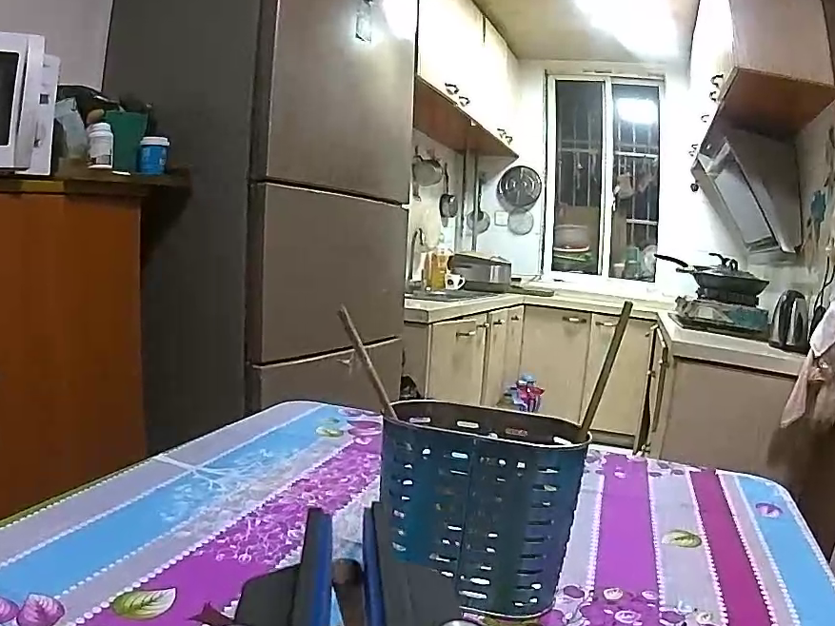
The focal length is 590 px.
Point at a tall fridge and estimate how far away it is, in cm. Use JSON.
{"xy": [262, 50], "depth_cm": 97.5}
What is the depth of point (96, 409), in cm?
106.9
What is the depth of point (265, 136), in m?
1.000
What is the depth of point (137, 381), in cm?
115.1
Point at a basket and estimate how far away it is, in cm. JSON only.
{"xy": [479, 488], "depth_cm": 38.6}
